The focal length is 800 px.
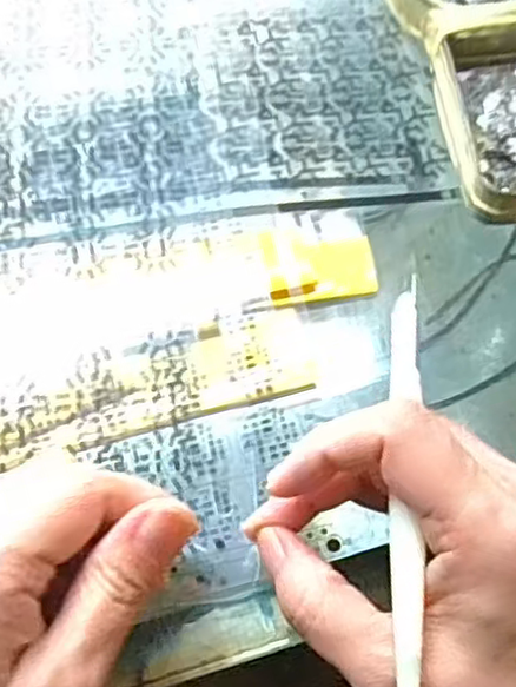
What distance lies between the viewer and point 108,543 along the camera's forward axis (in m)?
0.21

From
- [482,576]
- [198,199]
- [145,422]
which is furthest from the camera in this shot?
[198,199]

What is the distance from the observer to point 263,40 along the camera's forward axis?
0.37m

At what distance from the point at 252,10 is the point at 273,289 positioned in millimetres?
148

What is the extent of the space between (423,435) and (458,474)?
13 mm

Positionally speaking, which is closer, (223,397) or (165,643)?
(165,643)

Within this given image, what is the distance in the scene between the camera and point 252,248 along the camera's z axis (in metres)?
0.31

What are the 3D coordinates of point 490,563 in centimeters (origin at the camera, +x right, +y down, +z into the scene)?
(5.9, 5.6, 19.6)

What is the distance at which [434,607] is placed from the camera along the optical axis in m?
0.21

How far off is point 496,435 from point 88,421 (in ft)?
0.89

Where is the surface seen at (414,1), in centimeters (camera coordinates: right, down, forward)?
(6.7, -14.3, 36.7)

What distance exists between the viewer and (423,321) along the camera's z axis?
50.6 centimetres

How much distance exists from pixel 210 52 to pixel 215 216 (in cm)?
8.8

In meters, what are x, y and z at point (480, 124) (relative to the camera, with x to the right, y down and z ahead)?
(0.091, -0.088, 0.344)

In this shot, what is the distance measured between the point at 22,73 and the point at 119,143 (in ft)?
0.19

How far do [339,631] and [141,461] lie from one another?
9.6cm

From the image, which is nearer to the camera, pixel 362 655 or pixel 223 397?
pixel 362 655

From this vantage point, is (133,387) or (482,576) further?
(133,387)

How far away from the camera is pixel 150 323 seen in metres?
0.29

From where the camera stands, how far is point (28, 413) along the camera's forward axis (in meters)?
0.28

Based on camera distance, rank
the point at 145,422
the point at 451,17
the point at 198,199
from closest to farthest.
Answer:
1. the point at 145,422
2. the point at 198,199
3. the point at 451,17

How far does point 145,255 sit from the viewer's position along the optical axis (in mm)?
309

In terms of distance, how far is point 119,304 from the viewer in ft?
0.98
